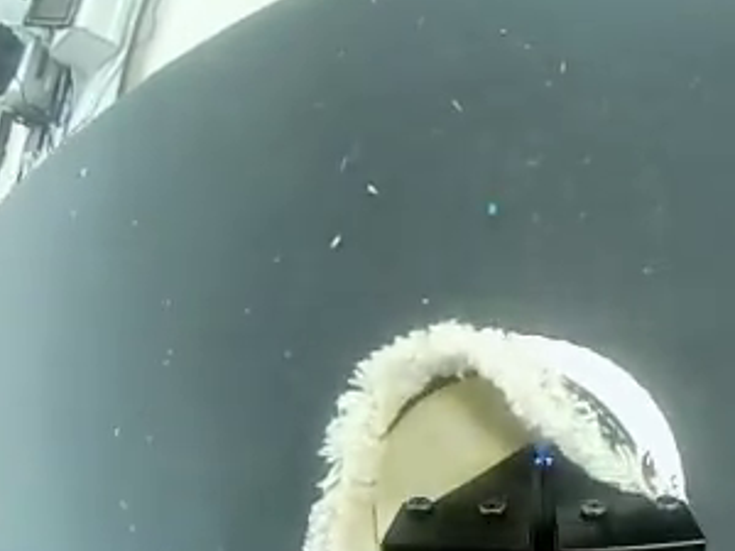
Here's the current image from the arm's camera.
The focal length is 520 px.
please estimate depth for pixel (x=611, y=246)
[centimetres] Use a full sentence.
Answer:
In this image, the depth of pixel (x=611, y=246) is roughly 11.7 cm.
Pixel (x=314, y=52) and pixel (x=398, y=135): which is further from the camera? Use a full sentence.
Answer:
Between pixel (x=314, y=52) and pixel (x=398, y=135), the object deeper in the scene is pixel (x=314, y=52).
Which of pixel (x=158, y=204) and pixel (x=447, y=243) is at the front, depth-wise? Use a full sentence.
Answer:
Weighing pixel (x=158, y=204) against pixel (x=447, y=243) for camera distance, the nearer is pixel (x=447, y=243).
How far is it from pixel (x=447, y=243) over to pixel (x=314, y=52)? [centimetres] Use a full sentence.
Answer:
The vector from pixel (x=447, y=243) to pixel (x=314, y=52) has a length of 9.0 cm.
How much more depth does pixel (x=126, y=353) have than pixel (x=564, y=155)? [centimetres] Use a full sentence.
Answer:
With pixel (x=564, y=155) set to zero depth, pixel (x=126, y=353) sits at 8.3 cm.
